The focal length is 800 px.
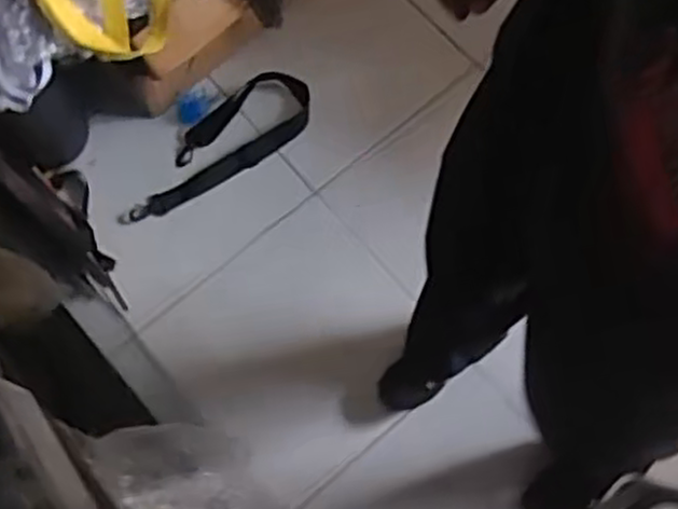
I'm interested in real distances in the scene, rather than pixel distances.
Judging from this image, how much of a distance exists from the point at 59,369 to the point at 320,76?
978 mm

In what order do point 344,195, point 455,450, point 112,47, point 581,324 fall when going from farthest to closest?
point 344,195
point 455,450
point 112,47
point 581,324

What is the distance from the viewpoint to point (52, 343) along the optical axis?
2.133 feet

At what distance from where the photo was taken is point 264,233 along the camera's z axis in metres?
1.40

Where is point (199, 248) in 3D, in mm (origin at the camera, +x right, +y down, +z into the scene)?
(-243, -10, 1394)

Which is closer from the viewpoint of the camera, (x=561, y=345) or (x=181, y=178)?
(x=561, y=345)

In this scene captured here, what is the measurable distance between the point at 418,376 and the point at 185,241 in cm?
47.1

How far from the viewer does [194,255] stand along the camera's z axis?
1.39 meters

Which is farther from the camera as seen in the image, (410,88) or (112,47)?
(410,88)

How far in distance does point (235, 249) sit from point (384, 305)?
11.23 inches

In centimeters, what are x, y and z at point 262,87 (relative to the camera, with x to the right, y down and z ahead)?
(-13.9, -30.3, 145.5)

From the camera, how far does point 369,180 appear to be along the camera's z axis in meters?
1.43

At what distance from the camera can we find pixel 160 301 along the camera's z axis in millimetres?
1355

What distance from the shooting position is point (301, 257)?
1.42m

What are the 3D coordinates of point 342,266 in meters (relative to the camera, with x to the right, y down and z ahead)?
(0.006, 0.022, 1.432)

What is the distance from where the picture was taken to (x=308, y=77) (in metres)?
1.48

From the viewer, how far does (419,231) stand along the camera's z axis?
143.7cm

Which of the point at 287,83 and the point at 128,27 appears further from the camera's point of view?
the point at 287,83

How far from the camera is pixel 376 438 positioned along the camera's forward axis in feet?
4.07

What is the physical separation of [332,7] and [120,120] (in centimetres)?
44.7

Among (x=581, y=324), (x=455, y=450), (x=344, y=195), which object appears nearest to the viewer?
(x=581, y=324)

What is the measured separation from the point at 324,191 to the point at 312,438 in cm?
43.6

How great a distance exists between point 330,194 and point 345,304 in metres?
0.20
